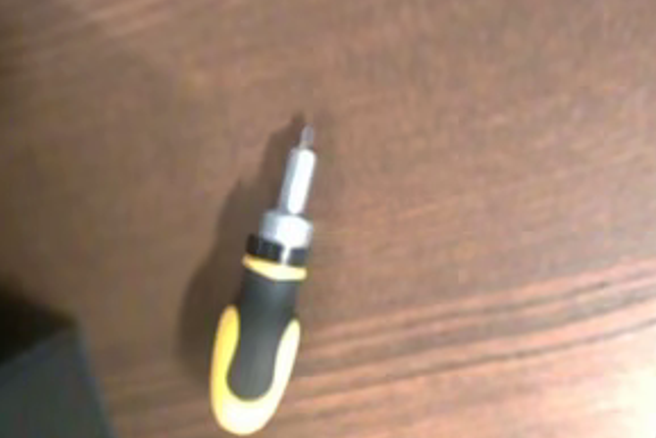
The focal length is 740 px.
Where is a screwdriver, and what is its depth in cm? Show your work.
Position in the image: (259, 332)
Endpoints: (234, 431), (310, 127)
Apparent span = sqrt((310 - 234)**2 + (431 - 127)**2) = 313 px
True span ~ 11.8 cm
Depth = focal length * true span / apparent span = 740 * 11.8 / 313 = 27.9 cm
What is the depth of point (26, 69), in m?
0.299
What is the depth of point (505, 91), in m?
0.280
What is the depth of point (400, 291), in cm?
29.2
